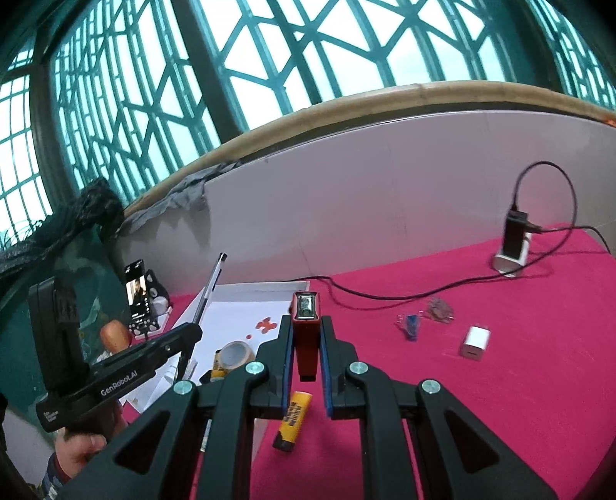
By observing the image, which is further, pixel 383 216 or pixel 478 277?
pixel 383 216

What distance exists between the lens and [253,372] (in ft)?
0.235

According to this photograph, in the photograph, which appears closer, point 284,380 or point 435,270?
point 284,380

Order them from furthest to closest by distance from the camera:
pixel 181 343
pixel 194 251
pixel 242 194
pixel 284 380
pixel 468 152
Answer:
1. pixel 194 251
2. pixel 242 194
3. pixel 468 152
4. pixel 181 343
5. pixel 284 380

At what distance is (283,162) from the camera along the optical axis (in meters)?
0.367

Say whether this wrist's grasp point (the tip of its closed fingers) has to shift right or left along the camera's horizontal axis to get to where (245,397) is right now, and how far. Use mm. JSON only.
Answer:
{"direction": "left", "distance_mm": 19}

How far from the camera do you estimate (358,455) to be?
0.568 ft

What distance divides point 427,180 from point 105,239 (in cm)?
81.3

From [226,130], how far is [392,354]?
0.530m

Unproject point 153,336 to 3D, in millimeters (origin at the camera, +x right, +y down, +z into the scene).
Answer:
(-364, 182, 462)

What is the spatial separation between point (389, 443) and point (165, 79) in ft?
2.828

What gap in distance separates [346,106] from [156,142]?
62.5cm

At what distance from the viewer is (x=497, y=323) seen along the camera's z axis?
8.97 inches

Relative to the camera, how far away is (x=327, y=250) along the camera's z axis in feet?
1.441

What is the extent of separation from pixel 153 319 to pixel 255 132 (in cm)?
45.3

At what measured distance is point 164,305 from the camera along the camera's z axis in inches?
20.27

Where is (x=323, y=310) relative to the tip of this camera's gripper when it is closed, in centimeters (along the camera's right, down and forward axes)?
(2.8, 4.7, 25.6)

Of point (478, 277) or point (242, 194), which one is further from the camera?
point (242, 194)

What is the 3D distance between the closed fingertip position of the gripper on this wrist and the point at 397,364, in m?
0.189

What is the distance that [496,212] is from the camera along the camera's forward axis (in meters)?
0.331

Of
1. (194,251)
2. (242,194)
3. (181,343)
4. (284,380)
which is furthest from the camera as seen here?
(194,251)

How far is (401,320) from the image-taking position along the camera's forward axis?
0.309m

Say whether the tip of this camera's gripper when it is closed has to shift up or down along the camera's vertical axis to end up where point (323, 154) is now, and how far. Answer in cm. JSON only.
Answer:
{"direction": "up", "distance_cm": 20.3}

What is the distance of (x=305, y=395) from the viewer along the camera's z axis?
249mm

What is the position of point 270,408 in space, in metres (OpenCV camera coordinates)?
(-0.010, 0.045, 0.061)

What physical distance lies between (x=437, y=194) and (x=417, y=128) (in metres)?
0.116

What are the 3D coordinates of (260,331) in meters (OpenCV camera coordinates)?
(-0.074, 0.120, 0.381)
